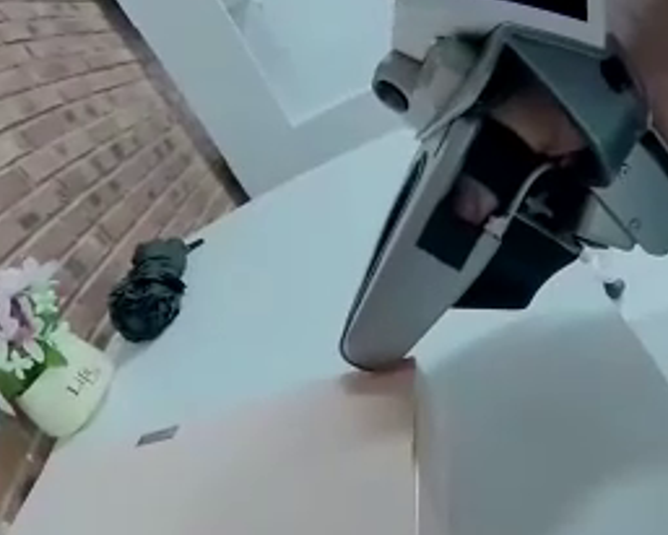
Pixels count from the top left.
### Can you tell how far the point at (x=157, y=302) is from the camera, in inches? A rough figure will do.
19 in

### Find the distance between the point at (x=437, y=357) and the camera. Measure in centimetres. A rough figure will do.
24 cm

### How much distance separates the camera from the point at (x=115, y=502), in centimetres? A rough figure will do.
16 cm

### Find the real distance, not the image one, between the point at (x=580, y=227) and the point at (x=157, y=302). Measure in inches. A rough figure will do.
18 in

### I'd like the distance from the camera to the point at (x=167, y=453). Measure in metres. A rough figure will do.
0.18 m

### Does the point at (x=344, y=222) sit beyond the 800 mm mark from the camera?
no

